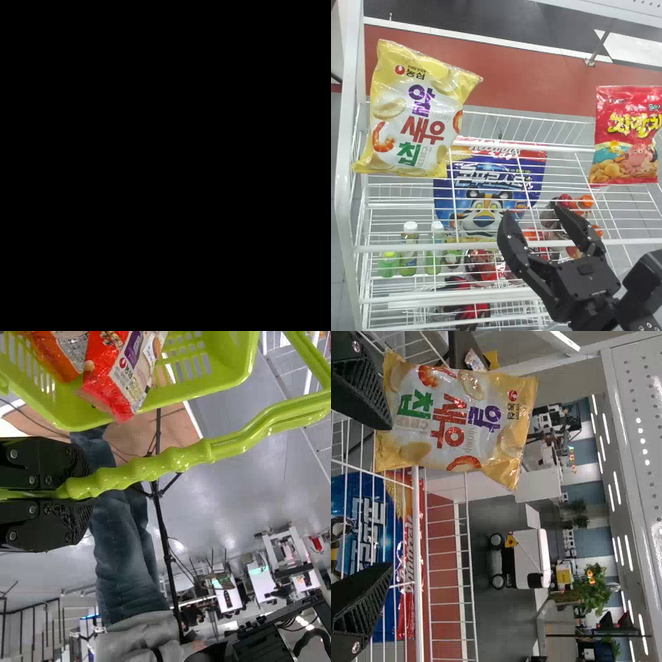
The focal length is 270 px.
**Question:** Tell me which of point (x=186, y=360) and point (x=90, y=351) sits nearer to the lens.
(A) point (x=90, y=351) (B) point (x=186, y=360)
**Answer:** (A)

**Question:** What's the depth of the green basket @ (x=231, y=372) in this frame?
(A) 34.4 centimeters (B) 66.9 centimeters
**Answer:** (A)

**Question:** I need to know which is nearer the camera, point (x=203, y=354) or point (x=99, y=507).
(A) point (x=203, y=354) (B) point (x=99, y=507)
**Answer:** (A)

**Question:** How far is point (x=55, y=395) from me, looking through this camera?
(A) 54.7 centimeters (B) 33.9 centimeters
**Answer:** (B)

